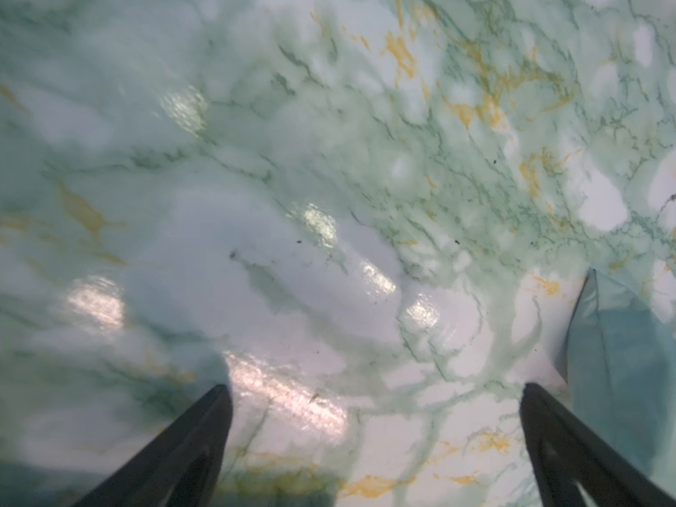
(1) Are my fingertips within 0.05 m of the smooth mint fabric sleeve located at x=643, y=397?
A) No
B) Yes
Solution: A)
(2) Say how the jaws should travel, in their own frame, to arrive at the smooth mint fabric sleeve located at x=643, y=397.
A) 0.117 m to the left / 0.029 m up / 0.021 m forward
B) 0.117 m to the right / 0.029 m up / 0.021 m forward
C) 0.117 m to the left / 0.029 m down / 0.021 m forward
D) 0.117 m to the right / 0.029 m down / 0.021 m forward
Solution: D)
